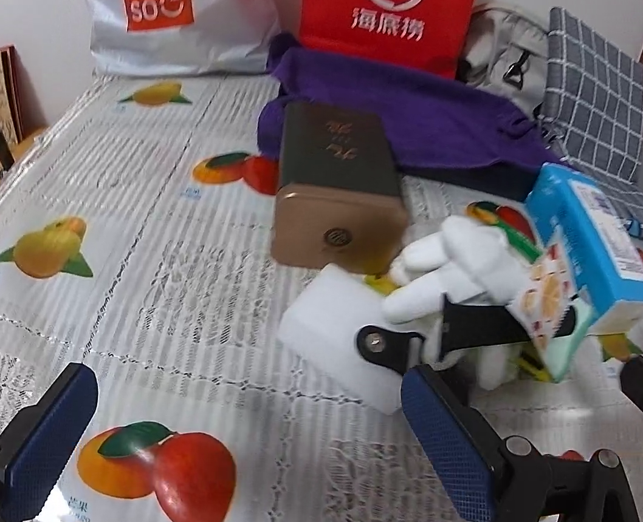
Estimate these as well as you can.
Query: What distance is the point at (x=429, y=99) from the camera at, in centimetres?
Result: Its depth is about 46.4cm.
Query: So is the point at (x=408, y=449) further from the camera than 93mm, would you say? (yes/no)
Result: Yes.
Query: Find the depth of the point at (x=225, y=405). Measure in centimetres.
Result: Around 18.5cm.
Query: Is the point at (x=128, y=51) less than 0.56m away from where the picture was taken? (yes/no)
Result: Yes.
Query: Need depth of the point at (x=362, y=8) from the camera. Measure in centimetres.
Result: 40.1cm, roughly.
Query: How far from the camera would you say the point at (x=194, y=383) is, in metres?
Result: Roughly 0.188m from the viewpoint.
